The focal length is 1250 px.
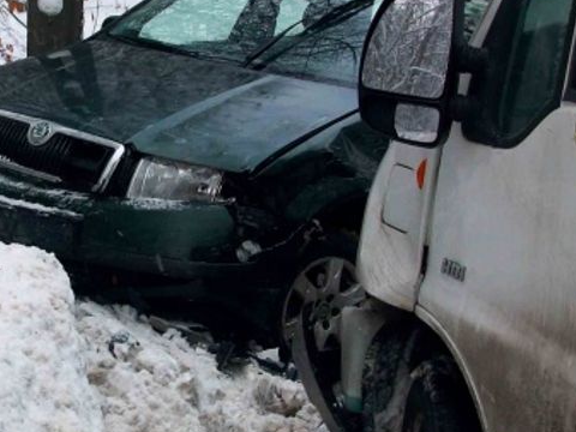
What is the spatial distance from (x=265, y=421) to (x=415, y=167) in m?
1.62

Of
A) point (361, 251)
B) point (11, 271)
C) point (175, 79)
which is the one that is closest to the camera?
point (361, 251)

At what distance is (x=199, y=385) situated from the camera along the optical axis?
4.63 meters

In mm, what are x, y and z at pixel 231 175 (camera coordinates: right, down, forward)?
(-223, -156, 4880)

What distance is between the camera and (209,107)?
208 inches

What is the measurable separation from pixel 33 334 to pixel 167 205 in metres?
0.96

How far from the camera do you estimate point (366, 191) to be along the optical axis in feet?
16.8

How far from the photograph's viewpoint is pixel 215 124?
515 cm

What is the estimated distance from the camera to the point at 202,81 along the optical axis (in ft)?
18.5

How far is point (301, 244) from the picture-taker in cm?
501

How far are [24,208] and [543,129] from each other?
284 cm

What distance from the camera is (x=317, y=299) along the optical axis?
492cm

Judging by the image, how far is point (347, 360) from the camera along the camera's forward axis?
12.8ft

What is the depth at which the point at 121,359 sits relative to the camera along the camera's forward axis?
4.61 metres

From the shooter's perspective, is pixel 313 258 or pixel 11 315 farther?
pixel 313 258

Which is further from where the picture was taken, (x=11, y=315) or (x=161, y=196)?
(x=161, y=196)

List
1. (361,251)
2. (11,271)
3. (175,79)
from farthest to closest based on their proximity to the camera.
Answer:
(175,79), (11,271), (361,251)

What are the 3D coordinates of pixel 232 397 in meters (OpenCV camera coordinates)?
(-0.21, 0.69, 4.71)

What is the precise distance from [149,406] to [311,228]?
106cm

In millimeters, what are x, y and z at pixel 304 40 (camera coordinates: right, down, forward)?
(75, -830, 5938)

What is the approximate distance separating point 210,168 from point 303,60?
1114 mm

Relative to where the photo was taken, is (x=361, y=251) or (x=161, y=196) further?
(x=161, y=196)

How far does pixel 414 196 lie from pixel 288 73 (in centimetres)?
248
